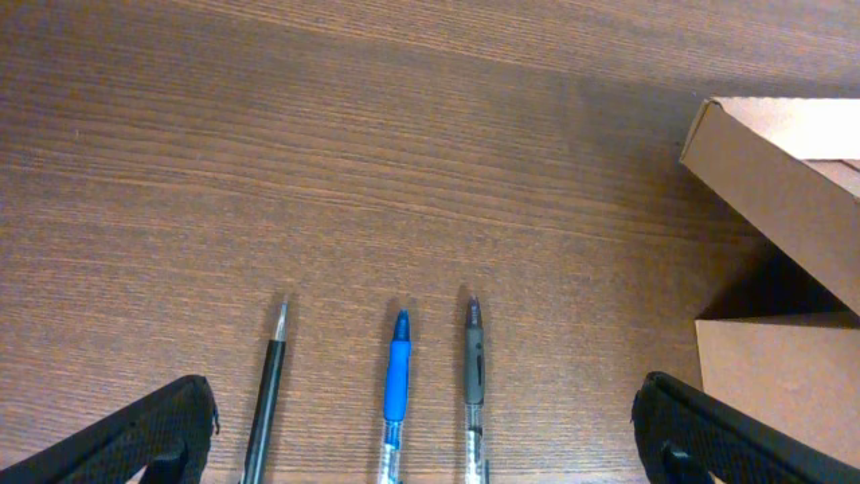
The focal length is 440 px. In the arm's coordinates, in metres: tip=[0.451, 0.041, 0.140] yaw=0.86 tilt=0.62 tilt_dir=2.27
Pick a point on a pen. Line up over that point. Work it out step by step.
Pen: pixel (401, 344)
Going straight down, the gripper lands at: (399, 346)
Gap right in the image ~ 0.001 m
Gap up in the image ~ 0.002 m
Image right, in the arm's axes = (cos(yaw), sin(yaw)) = (cos(0.86), sin(0.86)) = (0.652, 0.758)
Image up, in the arm's axes = (-sin(yaw), cos(yaw)) = (-0.758, 0.652)
Move = gap right * image right + gap up * image up = 0.001 * (0.652, 0.758) + 0.002 * (-0.758, 0.652) = (-0.001, 0.002) m
Target = tip + move = (0.451, 0.041) + (-0.001, 0.002) = (0.450, 0.043) m
Distance to move = sqrt((-0.001)**2 + 0.002**2) = 0.002 m
Lined up already (within 0.02 m)? 0.002 < 0.02, so yes
